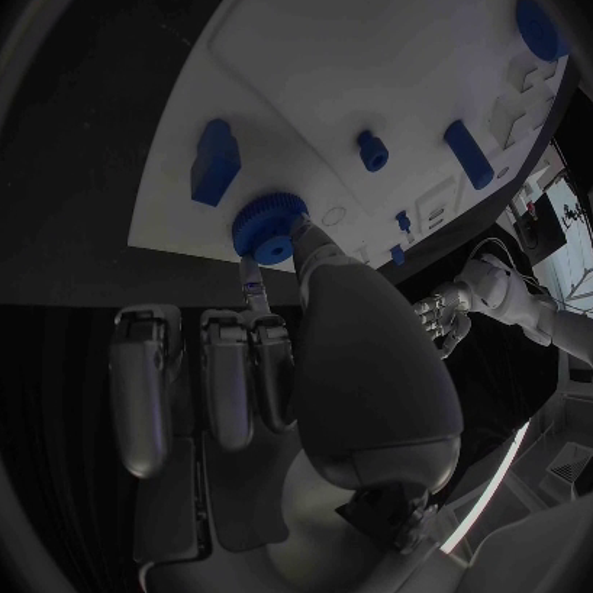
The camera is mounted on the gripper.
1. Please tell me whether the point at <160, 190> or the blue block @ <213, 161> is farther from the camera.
point at <160, 190>
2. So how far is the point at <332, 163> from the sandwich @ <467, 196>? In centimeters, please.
no sandwich in this image
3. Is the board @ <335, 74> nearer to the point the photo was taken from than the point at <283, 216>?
yes
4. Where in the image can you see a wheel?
<264, 224>
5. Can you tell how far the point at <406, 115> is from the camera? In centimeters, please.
8
